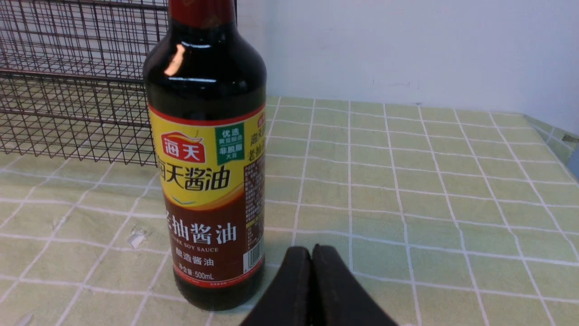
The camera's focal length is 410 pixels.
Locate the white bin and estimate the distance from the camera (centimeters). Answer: Not in the image.
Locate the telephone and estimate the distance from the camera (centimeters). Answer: No telephone in this image.
Work out how far the point at (x=473, y=36) is from the camera's viewpoint. Answer: 52.0 cm.
Is the separation between the red-label bottle and the camera under 9 cm? Yes or no? Answer: No.
